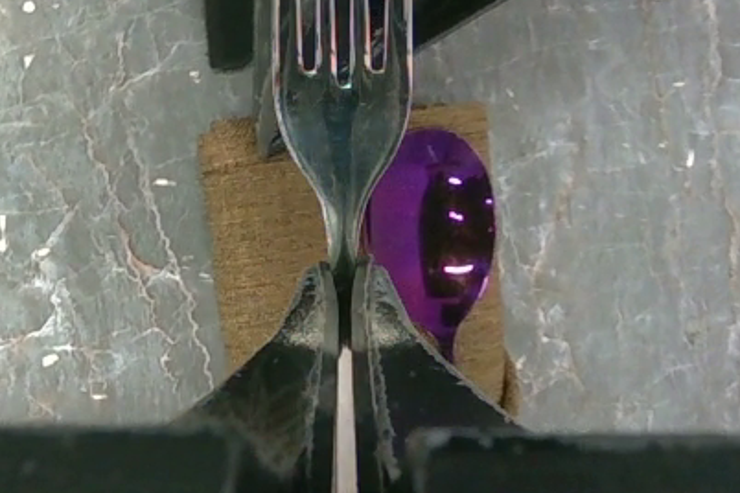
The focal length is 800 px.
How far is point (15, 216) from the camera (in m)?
0.199
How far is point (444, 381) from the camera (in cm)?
9.1
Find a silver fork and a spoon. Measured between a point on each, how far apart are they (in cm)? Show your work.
Silver fork: at (341, 107), depth ≈ 12.8 cm
Spoon: at (427, 230), depth ≈ 21.3 cm
Gap in the image plane ≈ 3.2 cm
Depth gap = 21.3 - 12.8 = 8.5 cm
Distance = √(gap in the image plane² + depth gap²) = √(3.2² + 8.5²) = 9.1 cm
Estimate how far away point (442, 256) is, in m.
0.214
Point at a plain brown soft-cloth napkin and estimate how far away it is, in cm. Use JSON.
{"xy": [265, 221], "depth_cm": 19.8}
